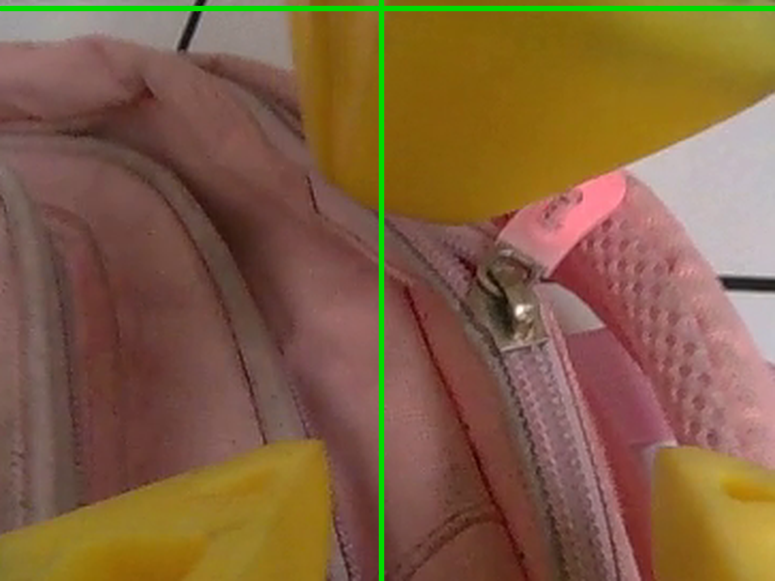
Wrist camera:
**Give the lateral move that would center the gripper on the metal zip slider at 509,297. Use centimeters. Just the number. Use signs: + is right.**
+0.3

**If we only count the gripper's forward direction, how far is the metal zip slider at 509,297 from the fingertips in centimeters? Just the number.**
3.6

